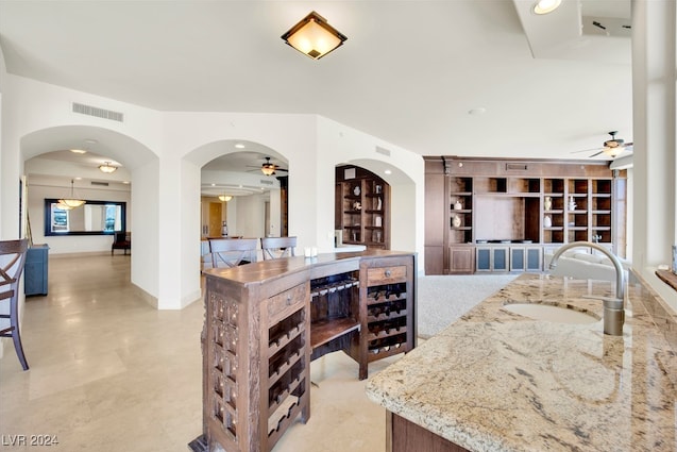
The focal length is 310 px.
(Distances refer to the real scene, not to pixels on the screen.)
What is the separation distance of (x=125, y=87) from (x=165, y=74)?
0.70 metres

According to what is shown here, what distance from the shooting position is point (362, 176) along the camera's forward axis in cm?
783

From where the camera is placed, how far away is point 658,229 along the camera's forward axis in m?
1.50

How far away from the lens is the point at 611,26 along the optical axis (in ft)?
7.44

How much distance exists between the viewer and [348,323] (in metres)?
2.54

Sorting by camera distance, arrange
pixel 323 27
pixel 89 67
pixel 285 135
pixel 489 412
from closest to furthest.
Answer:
pixel 489 412, pixel 323 27, pixel 89 67, pixel 285 135

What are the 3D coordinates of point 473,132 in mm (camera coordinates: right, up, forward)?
(2305, 1596, 5249)

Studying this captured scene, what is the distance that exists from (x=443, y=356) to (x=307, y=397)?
1.46m

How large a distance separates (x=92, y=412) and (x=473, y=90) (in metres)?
4.56

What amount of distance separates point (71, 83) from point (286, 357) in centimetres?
386

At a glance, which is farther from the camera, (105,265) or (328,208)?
(105,265)

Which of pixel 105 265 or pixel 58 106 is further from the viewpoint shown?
pixel 105 265

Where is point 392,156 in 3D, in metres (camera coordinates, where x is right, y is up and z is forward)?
(1.07, 1.36, 6.05)

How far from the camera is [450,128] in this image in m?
5.01

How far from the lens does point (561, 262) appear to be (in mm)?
5107

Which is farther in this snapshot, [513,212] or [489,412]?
[513,212]

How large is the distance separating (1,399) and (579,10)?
15.5 feet

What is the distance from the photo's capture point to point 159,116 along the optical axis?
14.0 ft

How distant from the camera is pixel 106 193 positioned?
10902 millimetres

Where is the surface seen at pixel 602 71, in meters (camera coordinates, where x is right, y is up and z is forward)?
(2.66, 1.55, 3.10)

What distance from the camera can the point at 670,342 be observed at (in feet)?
3.30

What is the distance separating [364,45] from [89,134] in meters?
3.74

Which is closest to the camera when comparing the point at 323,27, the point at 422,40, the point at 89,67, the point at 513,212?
the point at 323,27
